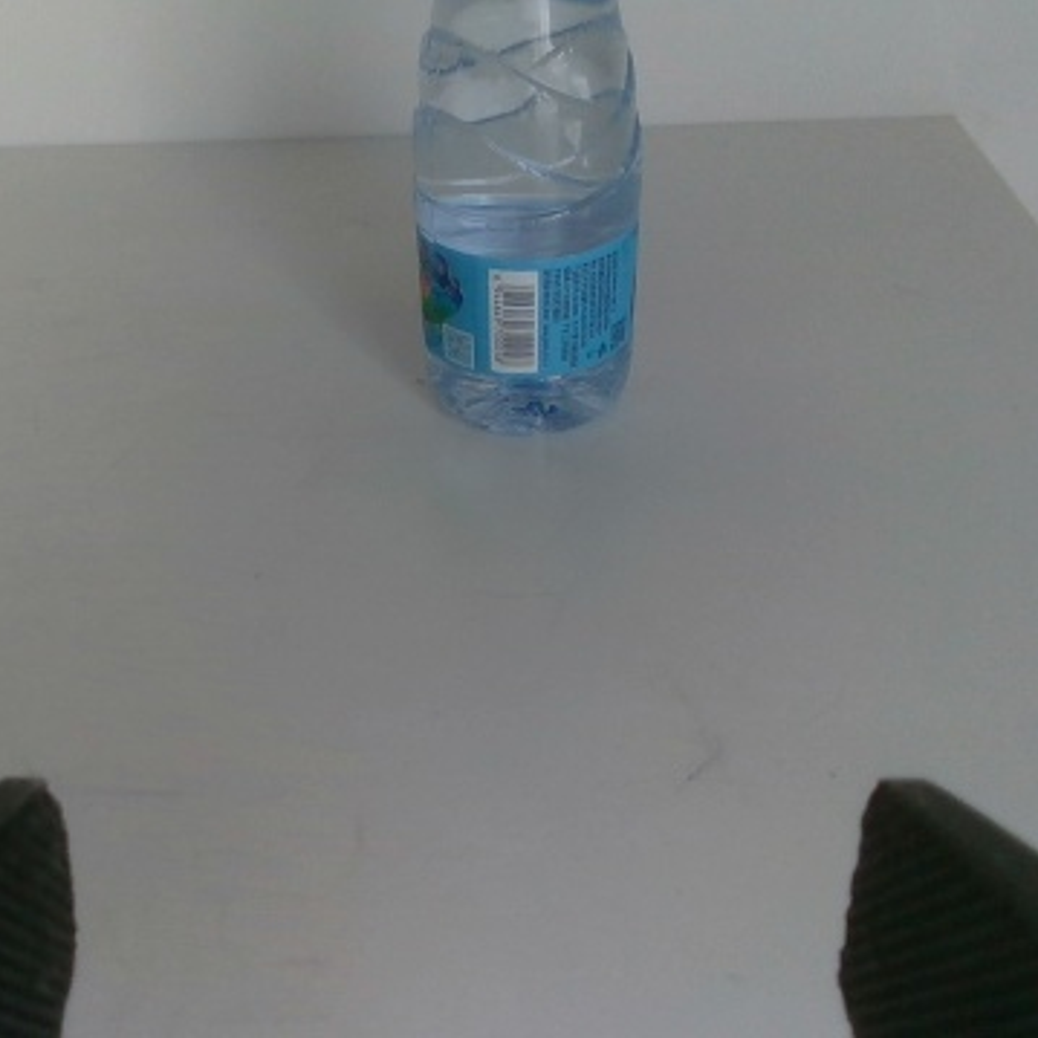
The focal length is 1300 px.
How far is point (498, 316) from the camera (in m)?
0.38
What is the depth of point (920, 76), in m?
0.59
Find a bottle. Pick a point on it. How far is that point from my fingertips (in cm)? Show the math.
Where the fingertips would meet: pixel (454, 876), depth ~ 11.9 cm
Bottle: pixel (524, 122), depth ~ 35.5 cm
Forward = object depth - fingertip depth = 35.5 - 11.9 = 23.6 cm
Right of the fingertips ~ 3.4 cm
Down from the fingertips ~ -14.1 cm
Straight-line distance = sqrt(forward**2 + right**2 + down**2) = sqrt(23.6**2 + 3.4**2 + (-14.1)**2) = 27.7 cm
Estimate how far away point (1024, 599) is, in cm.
33.6
